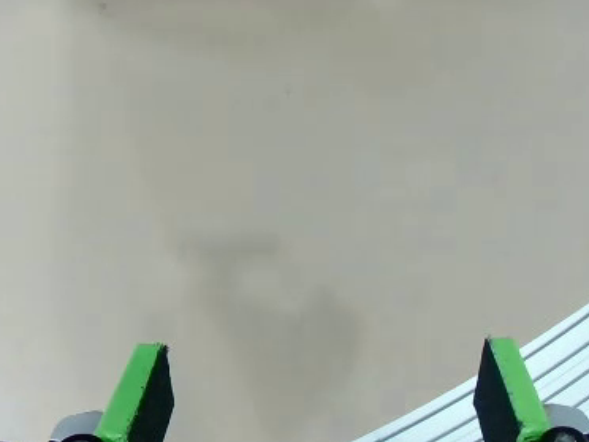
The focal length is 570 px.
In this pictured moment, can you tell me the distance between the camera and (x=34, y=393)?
0.47m

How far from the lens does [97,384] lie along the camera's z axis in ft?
1.52

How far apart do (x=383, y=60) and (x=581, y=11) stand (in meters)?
0.18

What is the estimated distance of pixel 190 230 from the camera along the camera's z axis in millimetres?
454

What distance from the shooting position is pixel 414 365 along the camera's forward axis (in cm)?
44.4

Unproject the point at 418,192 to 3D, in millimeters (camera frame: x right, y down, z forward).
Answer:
(98, -21, 441)

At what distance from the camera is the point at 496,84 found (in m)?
0.43

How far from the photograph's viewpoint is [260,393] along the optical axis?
45.4 cm

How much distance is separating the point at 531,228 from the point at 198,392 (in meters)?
0.30

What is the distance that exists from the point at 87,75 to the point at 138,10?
0.235 ft

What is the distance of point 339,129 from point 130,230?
18.9cm

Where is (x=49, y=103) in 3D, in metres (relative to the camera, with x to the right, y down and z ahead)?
(-0.213, -0.101, 0.460)

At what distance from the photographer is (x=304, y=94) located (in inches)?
17.51

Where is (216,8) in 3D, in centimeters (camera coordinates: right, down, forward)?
(-6.3, -17.5, 44.7)

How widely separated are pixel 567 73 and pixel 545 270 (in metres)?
0.16

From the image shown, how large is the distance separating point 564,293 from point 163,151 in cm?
35.0

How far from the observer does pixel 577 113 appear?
429 millimetres

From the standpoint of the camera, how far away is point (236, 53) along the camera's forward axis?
17.61 inches
